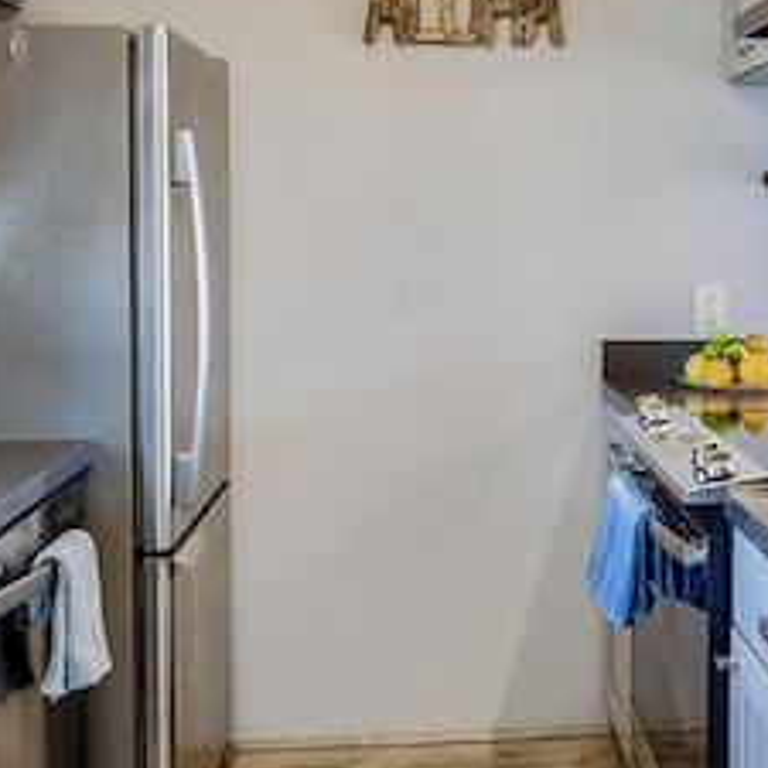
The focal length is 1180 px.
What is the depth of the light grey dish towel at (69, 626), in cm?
189.6
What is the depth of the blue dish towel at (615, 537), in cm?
210.6
